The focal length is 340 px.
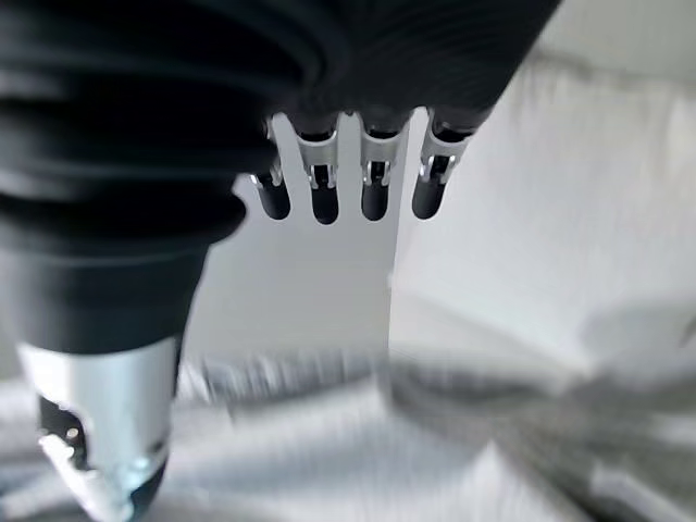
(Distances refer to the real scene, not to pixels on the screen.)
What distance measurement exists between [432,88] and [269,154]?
0.039m

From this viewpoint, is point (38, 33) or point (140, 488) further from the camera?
point (140, 488)

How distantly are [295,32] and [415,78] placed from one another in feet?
0.096

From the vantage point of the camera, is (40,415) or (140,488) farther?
(140,488)

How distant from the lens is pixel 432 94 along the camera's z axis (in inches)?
2.99

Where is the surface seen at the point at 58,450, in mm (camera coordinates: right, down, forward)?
(-67, 43, 84)

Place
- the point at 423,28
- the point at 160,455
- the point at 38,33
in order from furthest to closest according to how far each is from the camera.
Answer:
the point at 160,455 → the point at 423,28 → the point at 38,33

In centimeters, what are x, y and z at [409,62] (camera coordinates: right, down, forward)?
(1.5, -4.2, 6.7)

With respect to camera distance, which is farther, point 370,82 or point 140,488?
point 140,488

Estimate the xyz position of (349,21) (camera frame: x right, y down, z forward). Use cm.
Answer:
(0.3, -4.3, 5.7)

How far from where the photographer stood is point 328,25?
0.056 meters

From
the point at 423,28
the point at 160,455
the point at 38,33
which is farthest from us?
the point at 160,455

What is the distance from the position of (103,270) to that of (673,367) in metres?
0.418

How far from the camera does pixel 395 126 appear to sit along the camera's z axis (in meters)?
0.097

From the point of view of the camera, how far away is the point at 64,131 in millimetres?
47

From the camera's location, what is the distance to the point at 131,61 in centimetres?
4.6

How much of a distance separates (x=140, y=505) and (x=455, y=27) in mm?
147

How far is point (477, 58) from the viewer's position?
0.223 ft

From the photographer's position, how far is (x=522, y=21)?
0.061m

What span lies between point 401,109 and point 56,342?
0.087 metres

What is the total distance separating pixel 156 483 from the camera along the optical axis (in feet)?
0.347

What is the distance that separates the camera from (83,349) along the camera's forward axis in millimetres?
66

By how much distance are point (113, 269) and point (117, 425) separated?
4.7 cm
